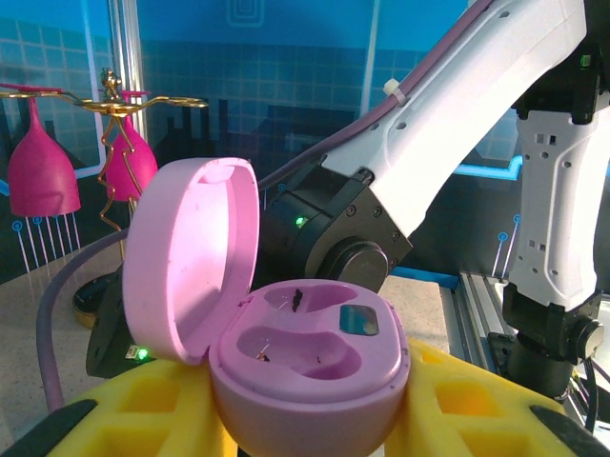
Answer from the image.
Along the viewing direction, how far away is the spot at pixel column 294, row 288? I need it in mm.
99
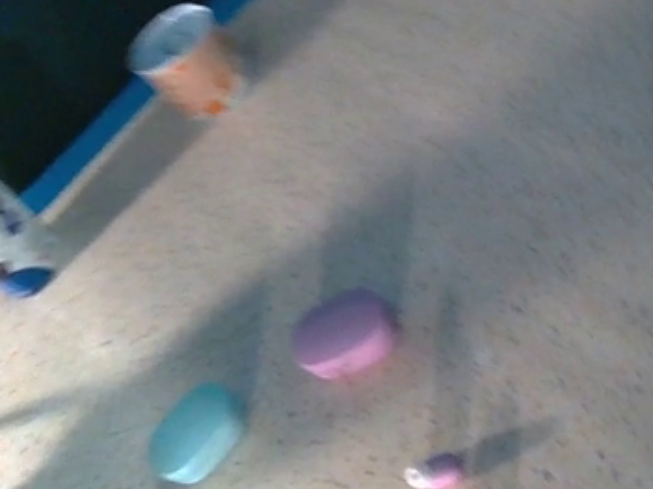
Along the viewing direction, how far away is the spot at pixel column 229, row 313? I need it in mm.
493
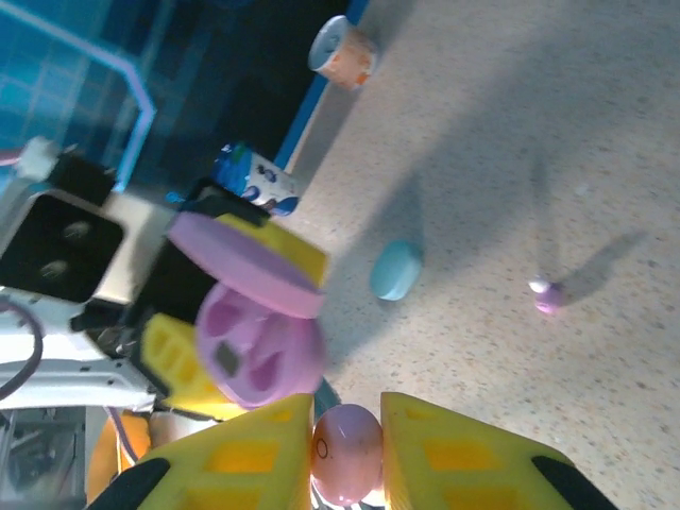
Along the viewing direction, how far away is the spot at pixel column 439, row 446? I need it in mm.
70
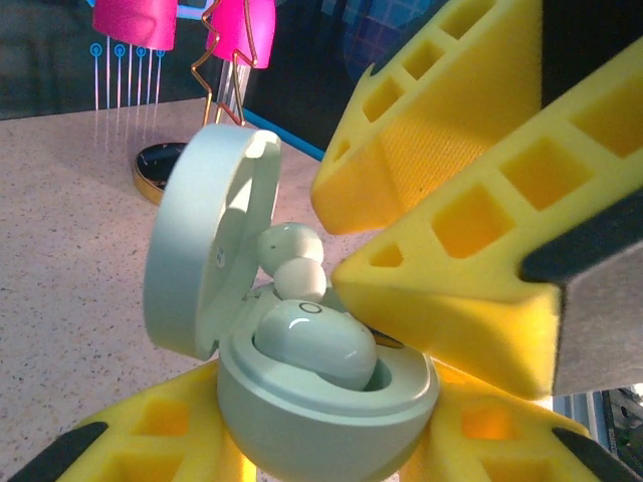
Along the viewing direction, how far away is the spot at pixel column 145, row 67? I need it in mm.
613
